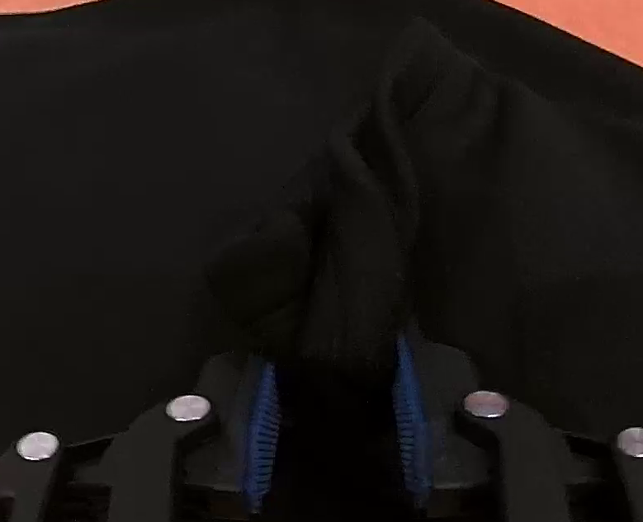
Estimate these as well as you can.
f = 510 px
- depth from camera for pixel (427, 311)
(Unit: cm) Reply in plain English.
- The depth of pixel (427, 311) is 12.6 centimetres.
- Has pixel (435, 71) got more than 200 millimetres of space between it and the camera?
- no
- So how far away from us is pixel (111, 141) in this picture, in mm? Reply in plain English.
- The camera is separated from pixel (111, 141) by 170 millimetres.
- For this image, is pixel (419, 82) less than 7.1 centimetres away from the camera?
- no
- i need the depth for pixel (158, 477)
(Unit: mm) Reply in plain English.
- Seen from the camera, pixel (158, 477) lies at a depth of 67 millimetres.
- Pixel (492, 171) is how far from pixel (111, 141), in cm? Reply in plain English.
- Measured in 3D, the distance from pixel (111, 141) to pixel (492, 171) is 13.1 centimetres.
